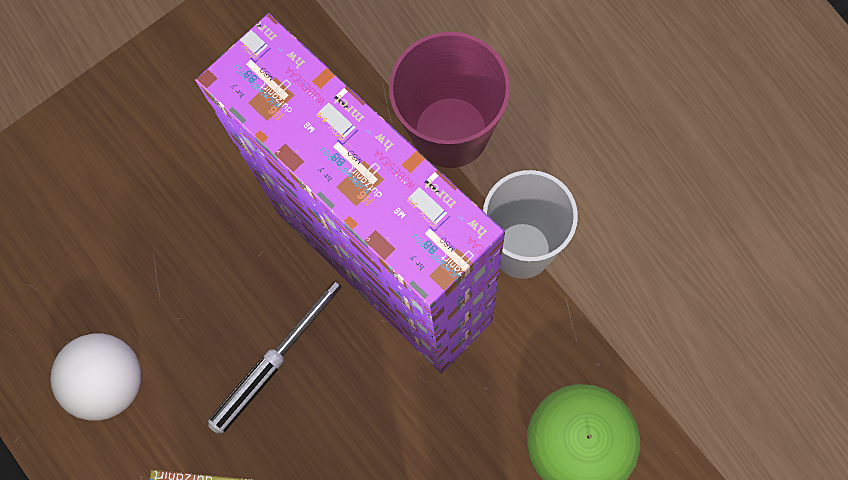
Q: Camera-to-cup at x=449, y=96 range?
A: 0.882 metres
Q: camera to the box at x=359, y=191 distance pls
A: 0.578 metres
Q: Looking at this photo, what's the depth of the screwdriver at x=265, y=368?
A: 0.820 metres
Q: I want to know how far the cup at x=449, y=96 is from the screwdriver at x=265, y=368.
A: 0.272 metres
Q: Tell me the distance from the viewpoint to the spot at x=120, y=391.
A: 0.785 metres
